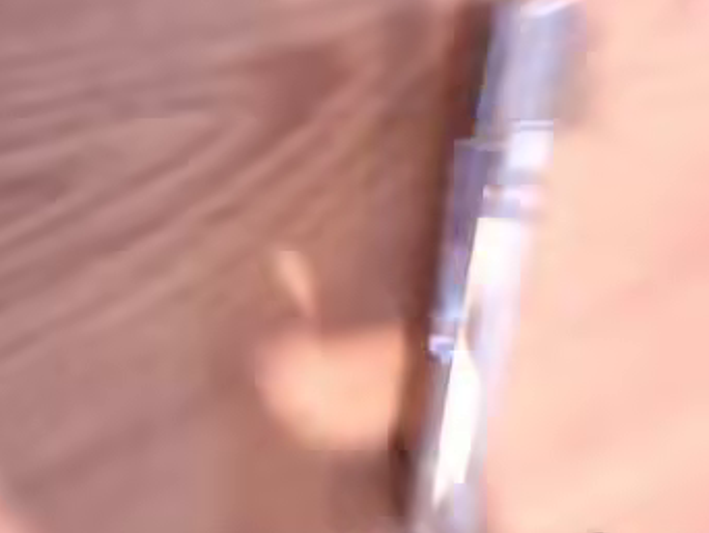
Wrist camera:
Question: Tell me the distance between the camera and point (367,260). (Unit: cm) Tell me briefly.
Answer: Close to 18.5 cm.

Question: Compute the norm of the vector from the laser pointer near (486,249) to point (1,355). (Unit: cm) Answer in a sentence.
Answer: The distance is about 9.1 cm.

Question: Are the camera and the laser pointer near (486,249) less than 43 cm apart? (Y/N)
Answer: Y

Question: is point (59,191) behind point (674,409) depth-wise
(Y/N)
Answer: N

